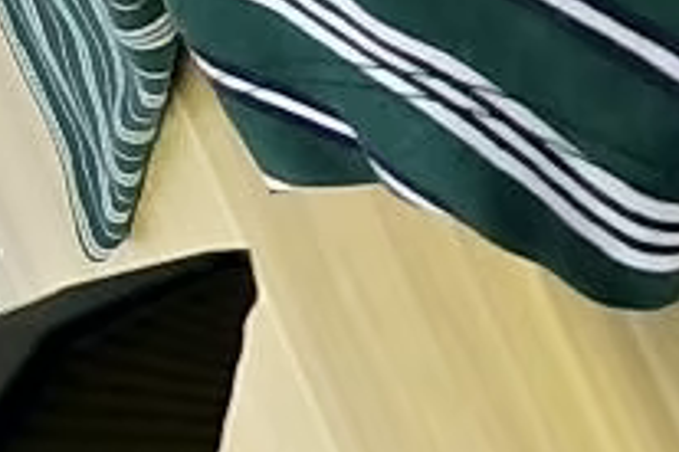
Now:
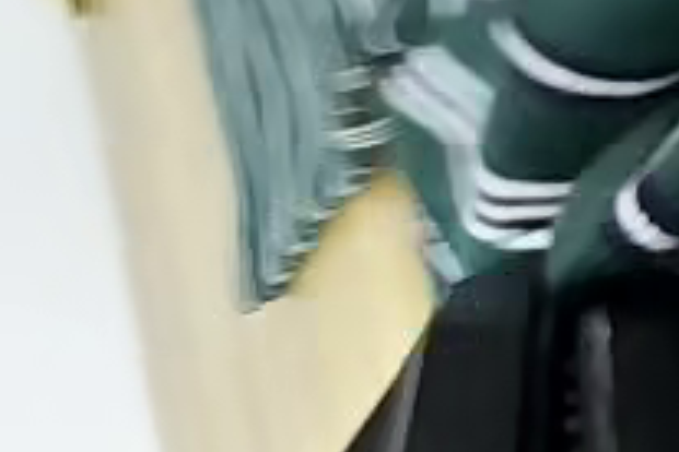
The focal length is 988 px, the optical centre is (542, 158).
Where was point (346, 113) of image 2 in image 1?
[131, 9]
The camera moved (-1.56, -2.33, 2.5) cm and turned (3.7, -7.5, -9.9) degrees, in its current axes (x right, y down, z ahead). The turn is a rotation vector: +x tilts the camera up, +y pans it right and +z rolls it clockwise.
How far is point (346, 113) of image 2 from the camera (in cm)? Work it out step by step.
Same point in image 1: (131, 9)
Lens distortion: small
Without the rotation = (131, 9) rotated by (-3.7, 7.5, 9.9) degrees = (302, 24)
Shift in y = 24 - 113 = -89 px
Pixels from centre = 24 - 158 = -134 px
Depth = (focal length * move down - pixels from centre * move ahead) / shift = (988 * (-2.33) - (-134) * 2.5) / (-89) = (-2302.04 - (-335)) / (-89) = -1967.04 / (-89) = 22.1 cm
